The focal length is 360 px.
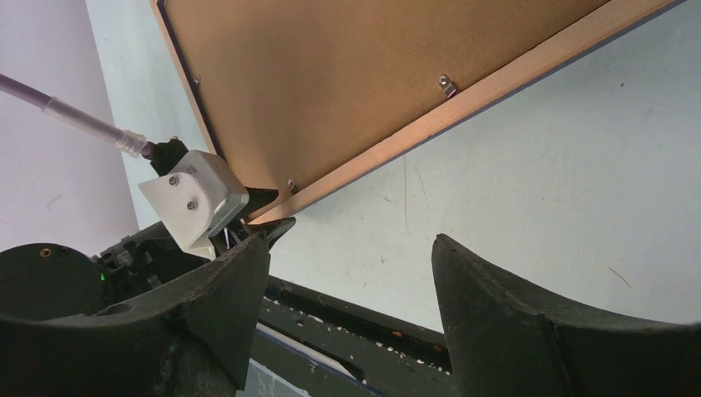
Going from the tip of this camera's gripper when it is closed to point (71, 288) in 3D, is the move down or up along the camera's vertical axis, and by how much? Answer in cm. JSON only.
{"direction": "down", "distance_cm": 3.1}

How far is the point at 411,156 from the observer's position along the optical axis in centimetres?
28.2

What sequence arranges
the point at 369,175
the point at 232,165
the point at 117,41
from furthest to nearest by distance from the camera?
the point at 117,41 > the point at 232,165 > the point at 369,175

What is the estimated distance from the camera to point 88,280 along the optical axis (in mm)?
198

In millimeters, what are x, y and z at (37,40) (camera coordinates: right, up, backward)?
(-598, 300, -669)

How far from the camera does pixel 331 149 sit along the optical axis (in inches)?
12.83

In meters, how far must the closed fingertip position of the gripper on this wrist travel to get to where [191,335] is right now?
0.082

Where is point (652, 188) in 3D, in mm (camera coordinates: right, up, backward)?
(161, 6, -189)

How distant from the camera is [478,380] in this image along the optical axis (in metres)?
0.095

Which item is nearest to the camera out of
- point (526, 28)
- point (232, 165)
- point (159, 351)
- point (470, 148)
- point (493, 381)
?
point (159, 351)

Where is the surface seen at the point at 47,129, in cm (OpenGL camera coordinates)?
(-59.8, 13.5, -68.9)

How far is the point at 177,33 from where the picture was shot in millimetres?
455

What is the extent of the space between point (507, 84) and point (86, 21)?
2.841ft

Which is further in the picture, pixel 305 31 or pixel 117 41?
pixel 117 41

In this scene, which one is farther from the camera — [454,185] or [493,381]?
[454,185]

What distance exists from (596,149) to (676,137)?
0.034 metres

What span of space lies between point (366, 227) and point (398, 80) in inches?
5.25

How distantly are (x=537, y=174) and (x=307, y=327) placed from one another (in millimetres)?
317

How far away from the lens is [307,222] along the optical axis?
1.266 ft

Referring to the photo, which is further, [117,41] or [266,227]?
[117,41]

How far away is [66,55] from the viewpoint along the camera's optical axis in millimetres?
702

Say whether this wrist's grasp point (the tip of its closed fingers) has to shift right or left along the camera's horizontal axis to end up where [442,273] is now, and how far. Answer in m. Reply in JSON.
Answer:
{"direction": "right", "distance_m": 0.034}

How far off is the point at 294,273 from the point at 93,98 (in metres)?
0.645

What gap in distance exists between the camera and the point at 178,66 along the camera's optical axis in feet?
1.494

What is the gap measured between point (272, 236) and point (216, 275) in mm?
245

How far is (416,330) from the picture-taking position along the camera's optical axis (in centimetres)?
32.4

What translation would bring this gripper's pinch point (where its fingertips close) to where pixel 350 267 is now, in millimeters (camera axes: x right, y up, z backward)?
(-1, -52, -208)
